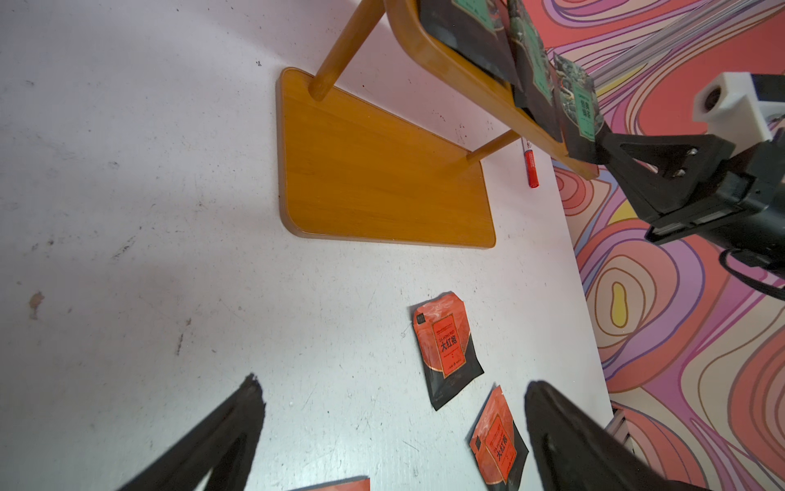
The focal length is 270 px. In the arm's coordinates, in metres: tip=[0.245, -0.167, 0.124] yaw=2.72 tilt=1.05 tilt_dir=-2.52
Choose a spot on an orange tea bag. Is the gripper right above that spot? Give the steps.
Orange tea bag: at (442, 331)
Going straight down, the gripper lands at: (278, 380)
Gap right in the image ~ 0.155 m
Gap up in the image ~ 0.036 m
Image right, in the arm's axes = (cos(yaw), sin(yaw)) = (cos(2.72), sin(2.72)) = (-0.912, 0.409)
Image up, in the arm's axes = (-sin(yaw), cos(yaw)) = (-0.409, -0.912)
Move = gap right * image right + gap up * image up = 0.155 * (-0.912, 0.409) + 0.036 * (-0.409, -0.912) = (-0.156, 0.031) m
New position = tip + move = (0.245, -0.167) + (-0.156, 0.031) = (0.089, -0.136) m
Distance to move = sqrt((-0.156)**2 + 0.031**2) = 0.159 m
Lined up (within 0.02 m)? 0.159 >= 0.02, so no
